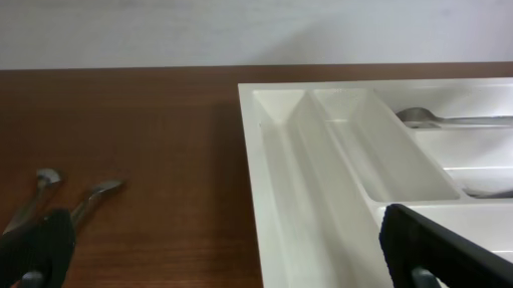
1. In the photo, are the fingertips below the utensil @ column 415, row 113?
yes
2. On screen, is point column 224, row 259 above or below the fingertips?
below
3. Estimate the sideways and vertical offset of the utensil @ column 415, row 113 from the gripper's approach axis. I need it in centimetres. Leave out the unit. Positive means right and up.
[25.1, -12.8]
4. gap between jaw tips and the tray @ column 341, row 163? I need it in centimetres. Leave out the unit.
23.9
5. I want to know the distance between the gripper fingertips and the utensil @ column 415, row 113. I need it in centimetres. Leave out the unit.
42.6
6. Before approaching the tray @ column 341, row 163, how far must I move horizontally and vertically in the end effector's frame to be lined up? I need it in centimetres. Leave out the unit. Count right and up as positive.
[10.6, -11.0]
